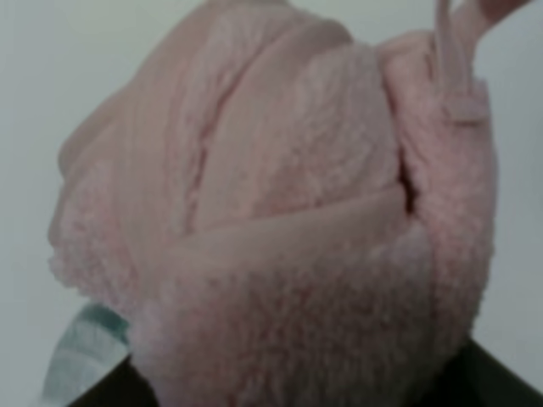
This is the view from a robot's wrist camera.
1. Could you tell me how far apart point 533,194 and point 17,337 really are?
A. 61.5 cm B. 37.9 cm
B. 37.9 cm
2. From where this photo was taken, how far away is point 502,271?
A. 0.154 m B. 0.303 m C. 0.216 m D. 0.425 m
B. 0.303 m
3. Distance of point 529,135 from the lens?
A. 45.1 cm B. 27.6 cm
B. 27.6 cm
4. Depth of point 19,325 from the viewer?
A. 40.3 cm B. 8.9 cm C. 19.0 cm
A. 40.3 cm
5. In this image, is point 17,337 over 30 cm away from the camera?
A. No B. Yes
B. Yes
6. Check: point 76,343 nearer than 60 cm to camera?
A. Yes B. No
A. Yes
